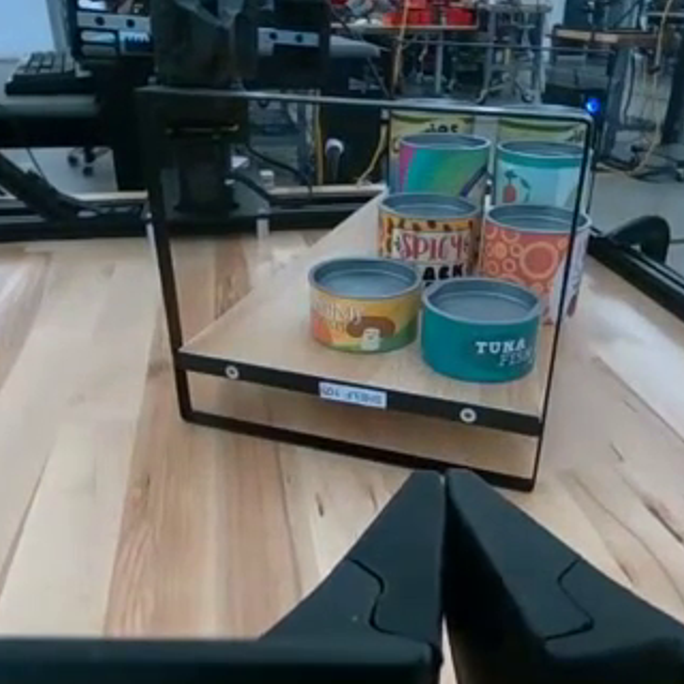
To fit around the blue-topped can at x=482, y=313, the fingers should spread 6.1 centimeters.
The scene depth at the blue-topped can at x=482, y=313 is 37.6 centimeters.
